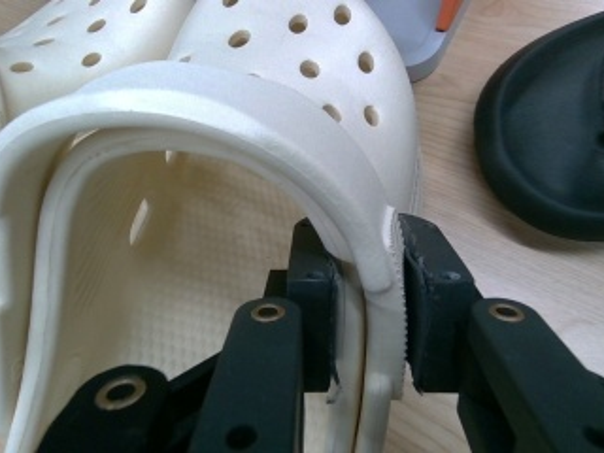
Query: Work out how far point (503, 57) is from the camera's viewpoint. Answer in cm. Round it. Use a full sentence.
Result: The picture puts point (503, 57) at a depth of 22 cm.
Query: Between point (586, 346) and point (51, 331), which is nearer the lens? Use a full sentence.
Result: Between point (51, 331) and point (586, 346), the lens is nearest to point (51, 331).
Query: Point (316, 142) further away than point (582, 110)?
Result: no
